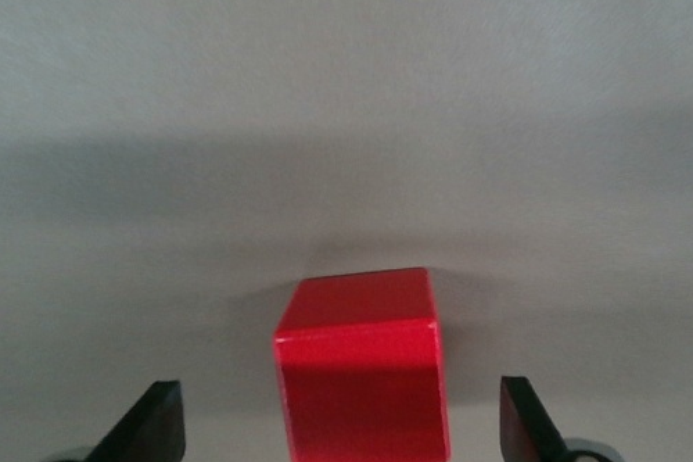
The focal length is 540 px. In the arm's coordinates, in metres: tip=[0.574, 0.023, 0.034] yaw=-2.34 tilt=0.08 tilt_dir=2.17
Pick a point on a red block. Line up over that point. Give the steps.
Red block: at (356, 340)
Going straight down, the gripper lands at: (345, 389)
Error right in the picture ≈ 0.004 m
Error up in the picture ≈ 0.018 m
Picture right, in the arm's axes = (cos(yaw), sin(yaw)) = (cos(-2.34), sin(-2.34)) = (-0.696, -0.718)
Picture up, in the arm's axes = (-sin(yaw), cos(yaw)) = (0.718, -0.696)
Move = error right × picture right + error up × picture up = 0.004 × (-0.696, -0.718) + 0.018 × (0.718, -0.696) = (0.010, -0.015) m
Goal = tip + move = (0.574, 0.023) + (0.010, -0.015) = (0.584, 0.008) m
Length of the move = √(0.010² + (-0.015)²) = 0.018 m
Lined up before moving (within 0.02 m)? 0.018 < 0.02, so yes
